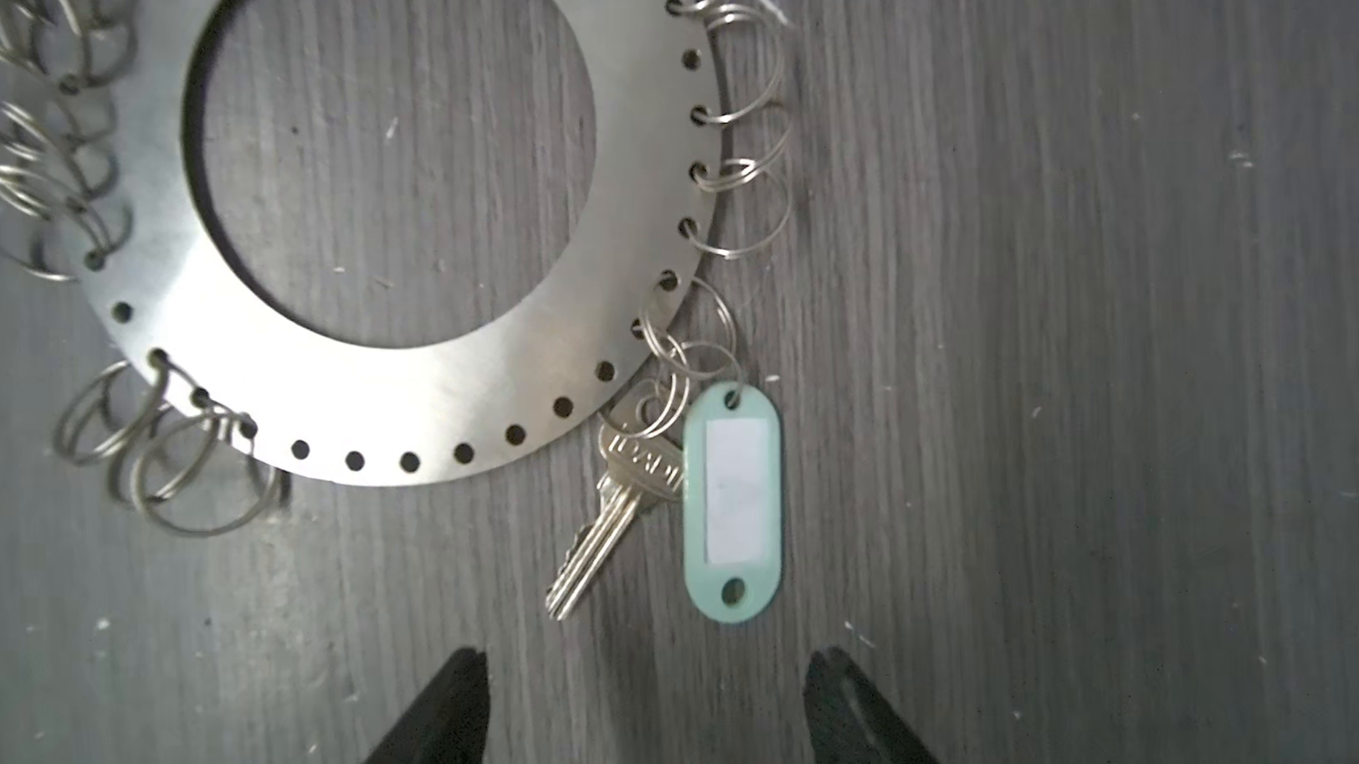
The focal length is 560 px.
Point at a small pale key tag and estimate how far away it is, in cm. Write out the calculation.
Position in the image: (730, 434)
Endpoints: (684, 502), (782, 502)
Size in pixels = 782 - 684 = 98 px
Physical size: about 2.2 cm
Depth = focal length * physical size / size in pixels = 560 * 2.2 / 98 = 12.6 cm
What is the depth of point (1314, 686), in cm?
13.6
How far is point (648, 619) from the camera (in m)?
0.126
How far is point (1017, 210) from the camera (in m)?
0.131
